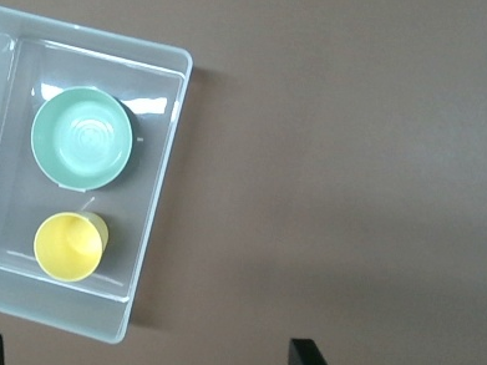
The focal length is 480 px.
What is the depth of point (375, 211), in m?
0.588
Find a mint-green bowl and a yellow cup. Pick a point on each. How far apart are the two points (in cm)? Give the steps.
Mint-green bowl: at (81, 132), depth ≈ 60.8 cm
Yellow cup: at (70, 239), depth ≈ 56.0 cm
Offset across the image ≈ 12.9 cm
Depth offset = 60.8 - 56.0 = 4.8 cm
Straight-line distance = √(offset across the image² + depth offset²) = √(12.9² + 4.8²) = 13.8 cm
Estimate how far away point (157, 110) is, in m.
0.600
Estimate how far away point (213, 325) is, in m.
0.612
